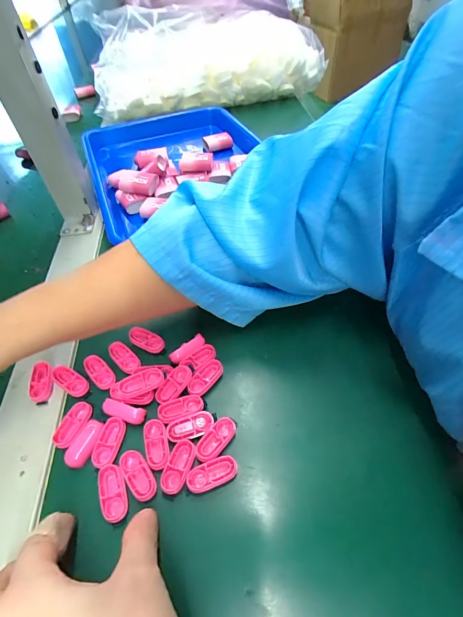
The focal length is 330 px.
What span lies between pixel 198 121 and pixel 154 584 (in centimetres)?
61.8

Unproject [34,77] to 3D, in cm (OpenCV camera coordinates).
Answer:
(-18.8, -22.1, 31.5)

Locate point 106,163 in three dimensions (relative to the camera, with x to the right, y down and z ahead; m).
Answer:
(-0.215, -0.249, 0.564)

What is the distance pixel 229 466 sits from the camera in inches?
8.75

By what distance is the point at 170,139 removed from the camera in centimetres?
58.2

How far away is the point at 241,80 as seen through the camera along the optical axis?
60.8 cm

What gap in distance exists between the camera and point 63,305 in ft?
0.724

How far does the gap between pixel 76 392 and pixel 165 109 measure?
0.553 metres

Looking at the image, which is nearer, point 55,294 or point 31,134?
point 55,294

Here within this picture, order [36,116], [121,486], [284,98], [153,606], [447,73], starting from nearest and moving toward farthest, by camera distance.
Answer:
[153,606]
[447,73]
[121,486]
[36,116]
[284,98]

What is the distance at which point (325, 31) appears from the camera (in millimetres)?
2201

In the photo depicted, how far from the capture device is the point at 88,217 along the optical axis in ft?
1.368

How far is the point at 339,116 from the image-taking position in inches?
7.84

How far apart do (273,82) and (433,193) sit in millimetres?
605

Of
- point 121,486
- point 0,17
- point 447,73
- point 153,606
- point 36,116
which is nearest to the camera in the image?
point 153,606

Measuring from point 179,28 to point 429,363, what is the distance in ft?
3.228

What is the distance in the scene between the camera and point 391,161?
185 millimetres

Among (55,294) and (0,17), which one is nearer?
(55,294)

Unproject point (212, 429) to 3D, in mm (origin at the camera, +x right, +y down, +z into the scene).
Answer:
(-14, 87, 236)

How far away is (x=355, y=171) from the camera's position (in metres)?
0.201

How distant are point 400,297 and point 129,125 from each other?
1.677 feet

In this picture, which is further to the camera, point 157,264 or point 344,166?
point 157,264

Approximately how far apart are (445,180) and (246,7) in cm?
125.7
